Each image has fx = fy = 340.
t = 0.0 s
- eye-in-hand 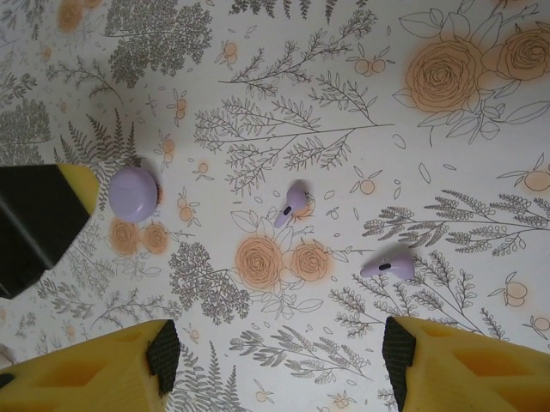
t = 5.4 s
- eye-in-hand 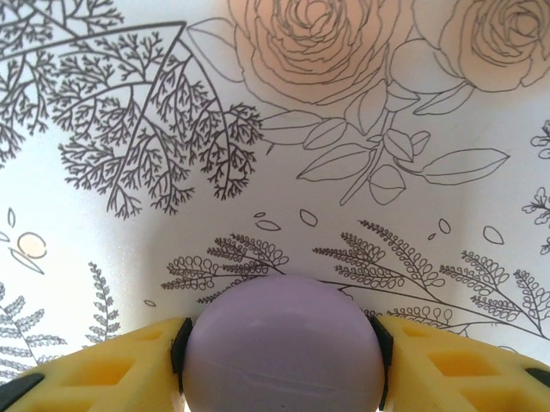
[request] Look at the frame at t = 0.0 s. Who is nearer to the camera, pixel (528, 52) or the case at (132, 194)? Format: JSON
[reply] {"estimate": "pixel (528, 52)"}
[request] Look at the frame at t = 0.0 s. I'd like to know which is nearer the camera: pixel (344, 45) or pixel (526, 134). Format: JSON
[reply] {"estimate": "pixel (526, 134)"}
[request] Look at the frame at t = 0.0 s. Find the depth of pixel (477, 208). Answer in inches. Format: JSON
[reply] {"estimate_in": 7.4}
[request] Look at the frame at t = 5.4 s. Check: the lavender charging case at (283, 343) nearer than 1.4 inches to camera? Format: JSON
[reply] {"estimate": false}
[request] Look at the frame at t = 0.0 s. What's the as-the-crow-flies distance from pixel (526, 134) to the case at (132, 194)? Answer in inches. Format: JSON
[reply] {"estimate_in": 10.9}
